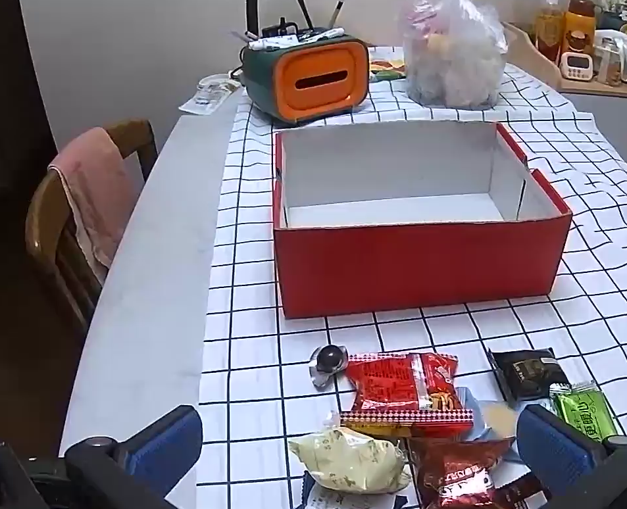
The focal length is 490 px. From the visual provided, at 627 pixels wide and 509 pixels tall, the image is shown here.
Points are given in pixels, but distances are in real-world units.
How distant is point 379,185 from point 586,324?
305 millimetres

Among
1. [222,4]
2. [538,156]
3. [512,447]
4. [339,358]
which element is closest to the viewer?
[512,447]

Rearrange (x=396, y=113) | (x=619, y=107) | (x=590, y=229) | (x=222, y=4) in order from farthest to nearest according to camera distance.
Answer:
(x=222, y=4) → (x=619, y=107) → (x=396, y=113) → (x=590, y=229)

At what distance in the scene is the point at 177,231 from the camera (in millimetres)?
614

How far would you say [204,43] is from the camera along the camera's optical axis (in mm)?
1133

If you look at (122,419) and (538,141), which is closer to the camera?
(122,419)

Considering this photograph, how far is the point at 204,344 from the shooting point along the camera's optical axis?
45.7 centimetres

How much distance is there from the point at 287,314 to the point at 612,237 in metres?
0.416

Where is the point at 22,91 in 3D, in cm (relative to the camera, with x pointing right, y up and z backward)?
(-172.5, 97.9, -241.9)

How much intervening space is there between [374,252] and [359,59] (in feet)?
1.687

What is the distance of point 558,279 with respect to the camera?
0.492 metres

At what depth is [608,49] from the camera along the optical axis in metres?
0.906

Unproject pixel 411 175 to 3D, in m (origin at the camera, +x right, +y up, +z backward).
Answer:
(0.123, 0.101, -0.612)

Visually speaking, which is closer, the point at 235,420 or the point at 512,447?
the point at 512,447

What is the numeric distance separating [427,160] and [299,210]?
0.172 m

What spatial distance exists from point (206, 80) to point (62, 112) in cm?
46.7

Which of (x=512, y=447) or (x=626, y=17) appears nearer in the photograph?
(x=512, y=447)

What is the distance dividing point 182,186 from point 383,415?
49.1cm

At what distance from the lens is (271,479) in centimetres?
34.3

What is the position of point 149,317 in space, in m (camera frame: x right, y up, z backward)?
(-0.172, -0.063, -0.493)

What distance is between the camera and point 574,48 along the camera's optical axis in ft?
3.137

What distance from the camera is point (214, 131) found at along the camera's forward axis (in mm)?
850

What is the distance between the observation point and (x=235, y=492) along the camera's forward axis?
1.100 feet
